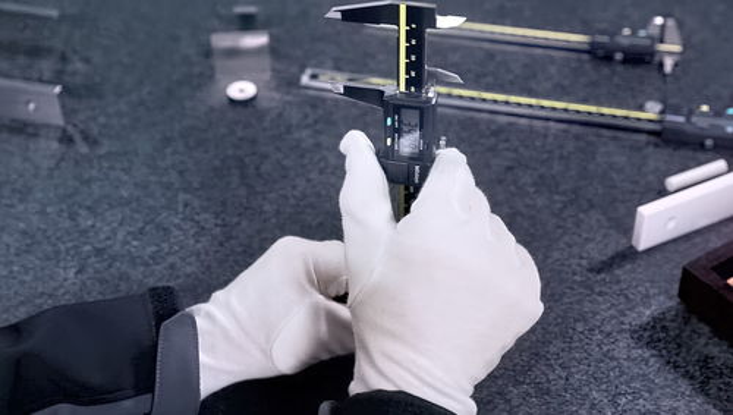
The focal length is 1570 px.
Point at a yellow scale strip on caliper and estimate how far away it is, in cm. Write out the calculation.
Pixel: (534, 103)
Opposite edges: (361, 79), (660, 118)
Apparent size = sqrt((660 - 361)^2 + (118 - 79)^2) = 302 px
Actual size: about 23.6 cm
Depth = focal length * actual size / apparent size = 1570 * 23.6 / 302 = 122.7 cm
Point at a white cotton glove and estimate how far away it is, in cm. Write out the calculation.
Pixel: (274, 316)
Opposite edges: (200, 374), (343, 264)
Apparent size = sqrt((343 - 200)^2 + (374 - 264)^2) = 180 px
Actual size: about 11.2 cm
Depth = focal length * actual size / apparent size = 1570 * 11.2 / 180 = 97.7 cm
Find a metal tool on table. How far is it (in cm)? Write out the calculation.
Pixel: (598, 46)
Opposite edges: (437, 31), (680, 46)
Apparent size = sqrt((680 - 437)^2 + (46 - 31)^2) = 243 px
Actual size: about 19.8 cm
Depth = focal length * actual size / apparent size = 1570 * 19.8 / 243 = 127.9 cm
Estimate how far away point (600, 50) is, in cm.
127.9
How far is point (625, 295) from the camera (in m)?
1.07
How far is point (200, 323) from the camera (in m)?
0.98
